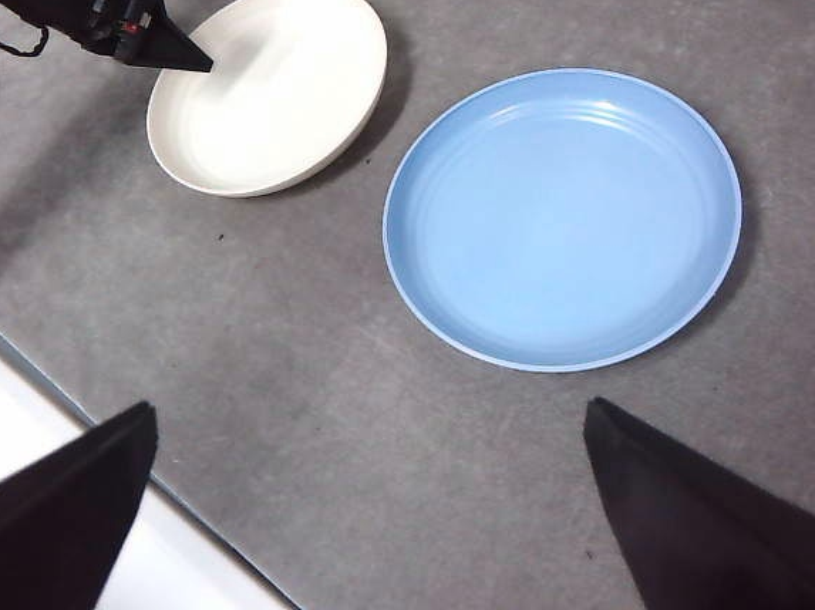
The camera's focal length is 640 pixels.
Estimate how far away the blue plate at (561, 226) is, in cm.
35.6
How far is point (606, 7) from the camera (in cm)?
45.4
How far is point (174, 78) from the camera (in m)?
0.529
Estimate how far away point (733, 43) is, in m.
0.411
